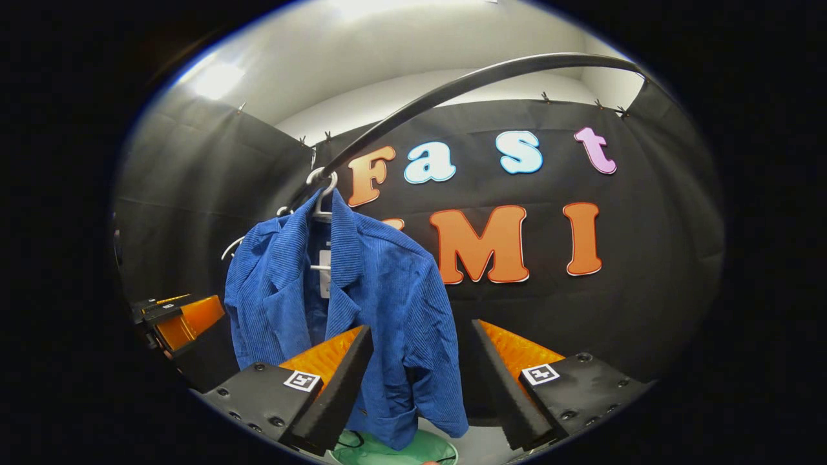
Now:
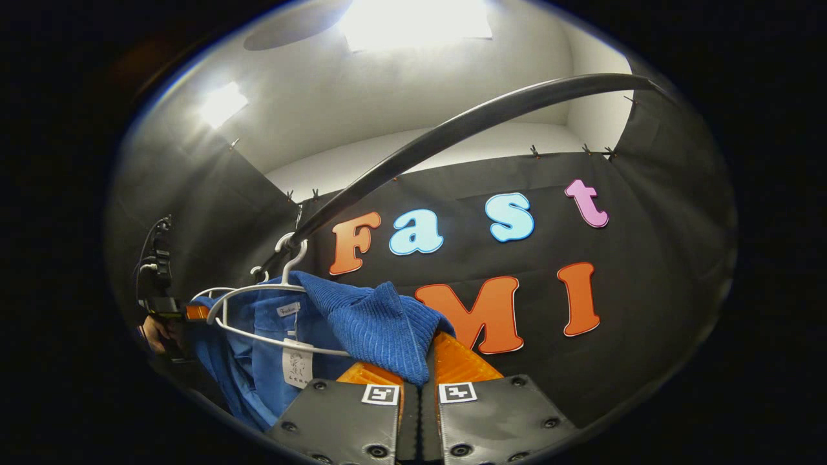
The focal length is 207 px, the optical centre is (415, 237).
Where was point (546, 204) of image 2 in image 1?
[556, 144]
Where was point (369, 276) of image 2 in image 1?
[386, 204]
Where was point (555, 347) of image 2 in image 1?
[559, 283]
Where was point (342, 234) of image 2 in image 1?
[358, 168]
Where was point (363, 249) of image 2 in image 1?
[379, 180]
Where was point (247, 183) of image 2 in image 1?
[259, 137]
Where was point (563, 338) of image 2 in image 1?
[566, 275]
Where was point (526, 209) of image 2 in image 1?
[535, 146]
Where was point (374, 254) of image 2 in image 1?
[390, 183]
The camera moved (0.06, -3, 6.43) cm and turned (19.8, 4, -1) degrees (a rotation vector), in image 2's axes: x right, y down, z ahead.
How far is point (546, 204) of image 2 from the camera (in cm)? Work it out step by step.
Same point in image 1: (556, 144)
Lens distortion: too large to triangulate
Depth ~ 75.8 cm
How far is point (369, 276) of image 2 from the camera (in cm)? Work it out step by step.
Same point in image 1: (386, 204)
Lens distortion: small
Corrected for the turn = (386, 204) rotated by (-19.8, -4, 1) degrees = (371, 276)
Parallax in x = 371 - 369 = 2 px, too small to triangulate
Depth ~ 85.8 cm
